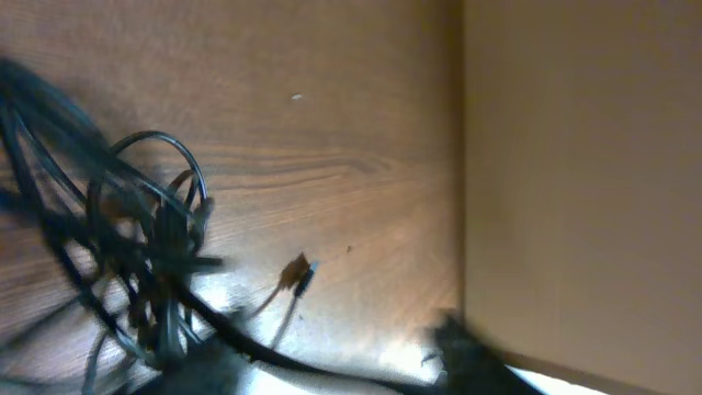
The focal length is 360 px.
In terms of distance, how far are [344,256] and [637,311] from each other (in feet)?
1.899

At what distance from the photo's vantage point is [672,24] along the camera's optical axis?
535 mm

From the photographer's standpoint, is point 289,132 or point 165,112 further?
point 289,132

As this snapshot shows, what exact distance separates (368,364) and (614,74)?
0.600 metres

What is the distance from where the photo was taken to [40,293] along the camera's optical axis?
141 mm

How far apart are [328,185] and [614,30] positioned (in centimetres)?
58.3

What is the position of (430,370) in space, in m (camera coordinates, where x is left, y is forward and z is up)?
(-0.128, 0.576, -0.280)

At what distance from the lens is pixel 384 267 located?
0.410 meters

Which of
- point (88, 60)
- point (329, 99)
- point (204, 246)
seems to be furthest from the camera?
point (329, 99)

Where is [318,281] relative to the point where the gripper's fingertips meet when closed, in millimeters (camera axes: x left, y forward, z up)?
(27, 207, -37)

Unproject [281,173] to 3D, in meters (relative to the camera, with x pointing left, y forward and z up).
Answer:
(0.051, 0.258, 0.018)

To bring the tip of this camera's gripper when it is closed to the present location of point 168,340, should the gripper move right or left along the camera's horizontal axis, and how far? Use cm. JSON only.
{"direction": "left", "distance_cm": 9.0}

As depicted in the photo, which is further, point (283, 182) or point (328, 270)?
point (328, 270)

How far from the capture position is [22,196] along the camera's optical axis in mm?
135

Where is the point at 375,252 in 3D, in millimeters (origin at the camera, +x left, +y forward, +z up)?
(-26, 390, -60)

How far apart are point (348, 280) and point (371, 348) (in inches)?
3.97

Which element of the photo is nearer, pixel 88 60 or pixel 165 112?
pixel 88 60

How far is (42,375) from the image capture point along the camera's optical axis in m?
0.143

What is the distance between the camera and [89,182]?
0.490ft

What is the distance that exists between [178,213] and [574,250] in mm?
681

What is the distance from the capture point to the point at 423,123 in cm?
50.5

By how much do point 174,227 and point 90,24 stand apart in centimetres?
9.8

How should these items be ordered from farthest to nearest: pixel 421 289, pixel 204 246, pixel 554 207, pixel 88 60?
pixel 554 207 → pixel 421 289 → pixel 204 246 → pixel 88 60

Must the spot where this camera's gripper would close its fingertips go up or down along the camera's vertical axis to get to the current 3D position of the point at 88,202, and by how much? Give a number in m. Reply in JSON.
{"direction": "up", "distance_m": 0.032}

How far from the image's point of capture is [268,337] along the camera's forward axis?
0.253 meters

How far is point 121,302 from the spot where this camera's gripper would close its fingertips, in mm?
130

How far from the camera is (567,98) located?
0.621 meters
